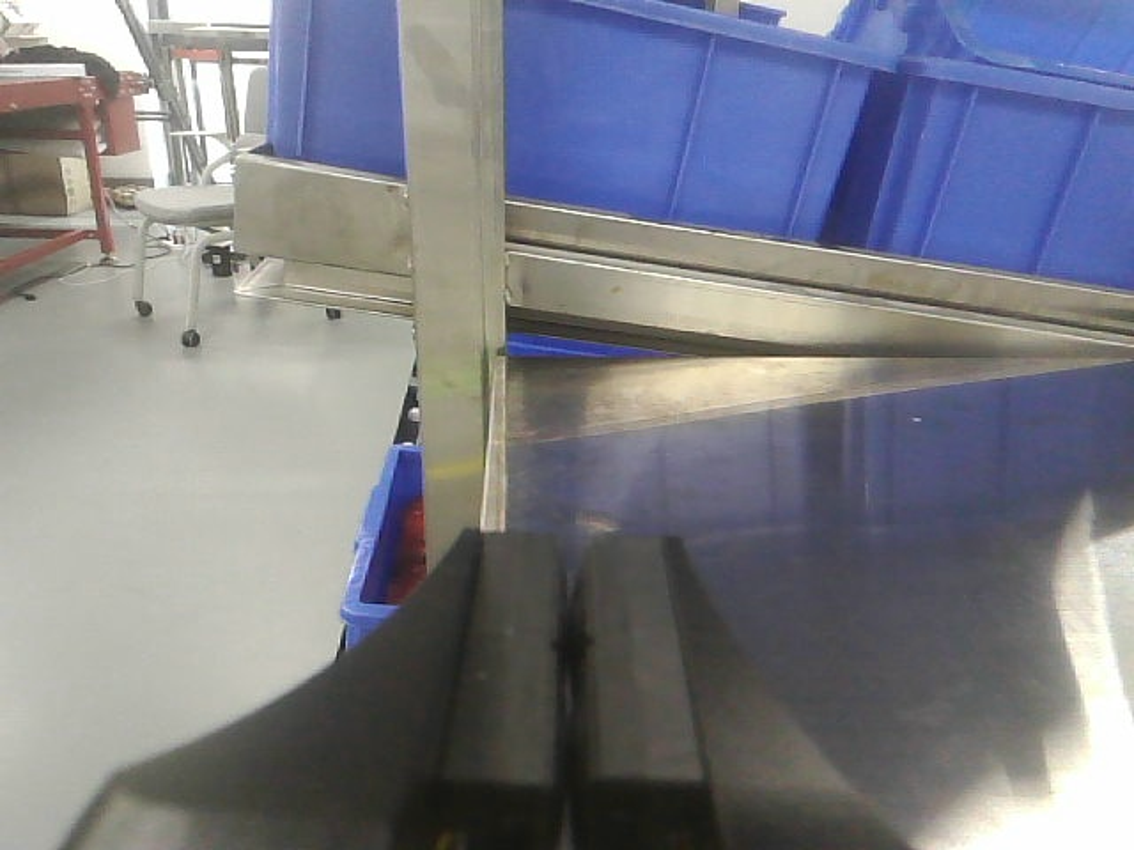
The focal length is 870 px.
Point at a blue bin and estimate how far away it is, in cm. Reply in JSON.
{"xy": [982, 163], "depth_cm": 68.0}
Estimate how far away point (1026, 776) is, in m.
0.289
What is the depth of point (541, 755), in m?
0.075
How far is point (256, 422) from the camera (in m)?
2.407
